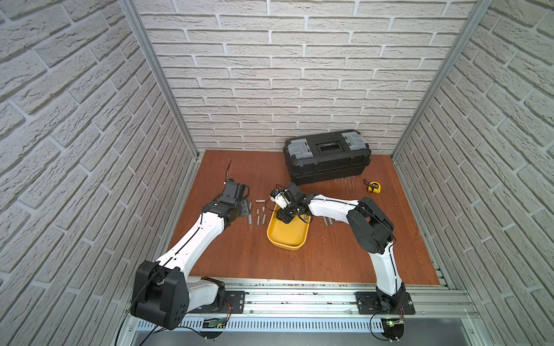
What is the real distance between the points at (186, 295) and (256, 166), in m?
0.795
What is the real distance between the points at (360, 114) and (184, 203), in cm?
99.6
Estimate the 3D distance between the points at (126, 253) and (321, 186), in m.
0.862
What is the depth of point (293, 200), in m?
0.779
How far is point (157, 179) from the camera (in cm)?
90.9
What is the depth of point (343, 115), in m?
1.076
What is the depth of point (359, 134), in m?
1.082
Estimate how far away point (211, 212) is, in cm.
58.0
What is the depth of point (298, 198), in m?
0.789
